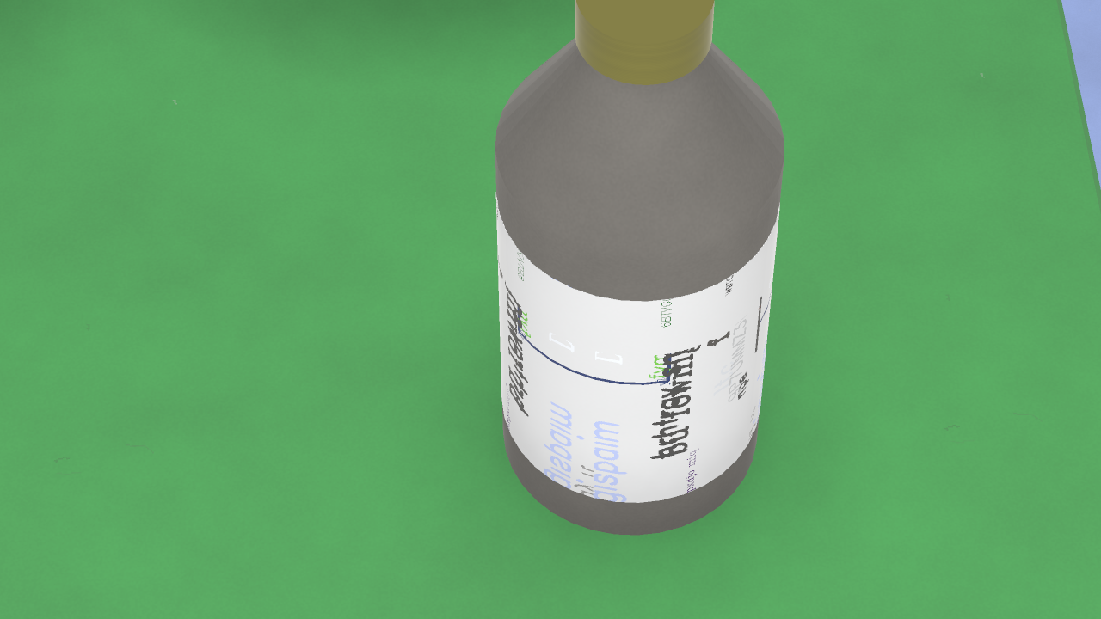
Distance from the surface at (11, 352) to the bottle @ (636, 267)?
roughly 20.4 centimeters
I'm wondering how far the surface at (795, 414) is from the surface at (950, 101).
roughly 12.0 centimeters
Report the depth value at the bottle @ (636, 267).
roughly 62.9 centimeters
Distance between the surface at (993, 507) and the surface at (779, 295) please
roughly 8.6 centimeters
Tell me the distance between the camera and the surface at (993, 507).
roughly 72.0 centimeters
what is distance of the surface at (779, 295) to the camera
roughly 76.2 centimeters
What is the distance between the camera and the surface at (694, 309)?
roughly 64.4 centimeters
